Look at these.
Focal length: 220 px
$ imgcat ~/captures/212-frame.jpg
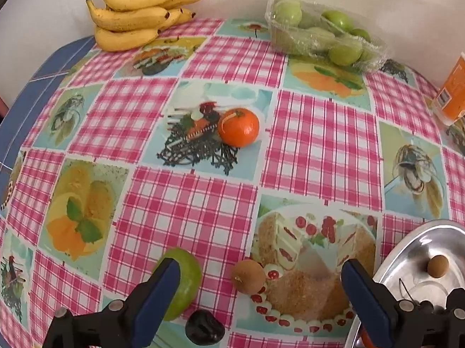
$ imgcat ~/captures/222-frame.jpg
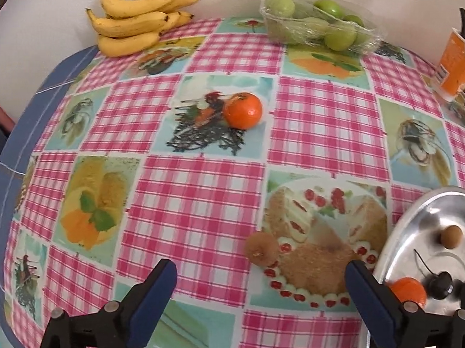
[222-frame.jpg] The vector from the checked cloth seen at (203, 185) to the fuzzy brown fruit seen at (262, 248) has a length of 79 millimeters.
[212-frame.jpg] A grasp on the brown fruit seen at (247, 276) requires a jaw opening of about 26 millimeters.
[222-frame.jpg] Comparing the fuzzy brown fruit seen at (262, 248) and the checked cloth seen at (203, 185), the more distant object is the checked cloth.
